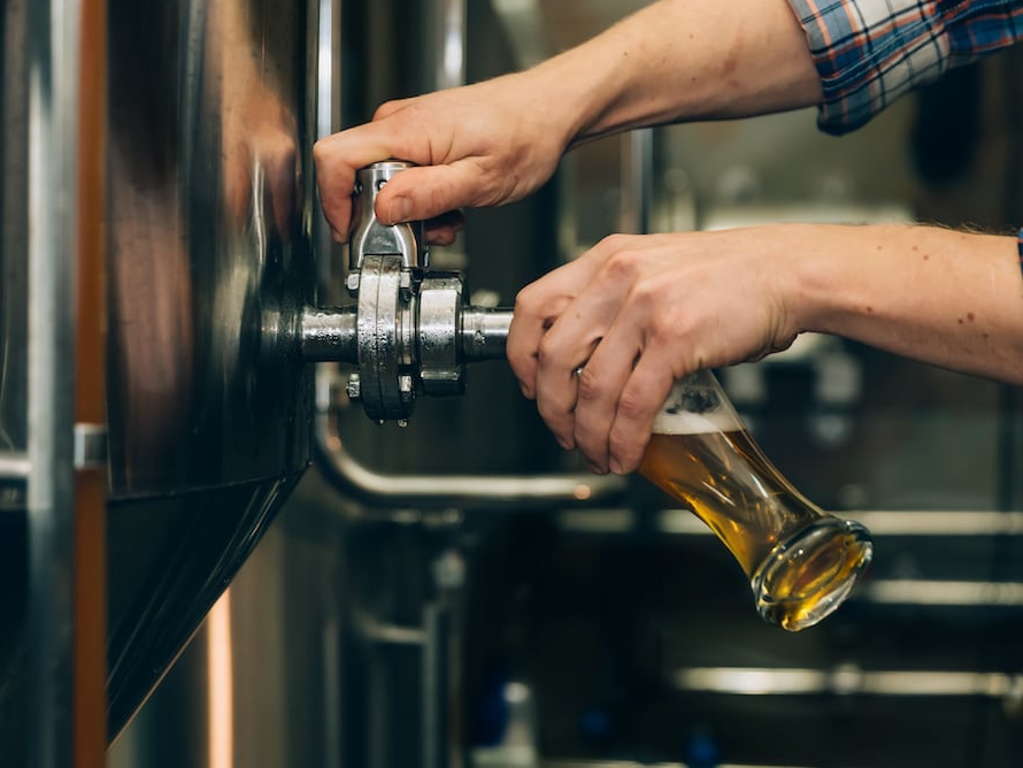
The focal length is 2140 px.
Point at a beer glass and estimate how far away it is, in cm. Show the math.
Pixel: (753, 507)
Opposite edges: (664, 402), (838, 604)
Apparent span = sqrt((838 - 664)**2 + (604 - 402)**2) = 267 px
Physical span ~ 11.5 cm
Depth = focal length * physical span / apparent span = 2140 * 11.5 / 267 = 92.2 cm
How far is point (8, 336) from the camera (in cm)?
80.7
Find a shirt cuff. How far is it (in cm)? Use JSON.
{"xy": [855, 6], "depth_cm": 111.8}
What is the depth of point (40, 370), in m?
0.800
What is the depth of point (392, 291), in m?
0.940
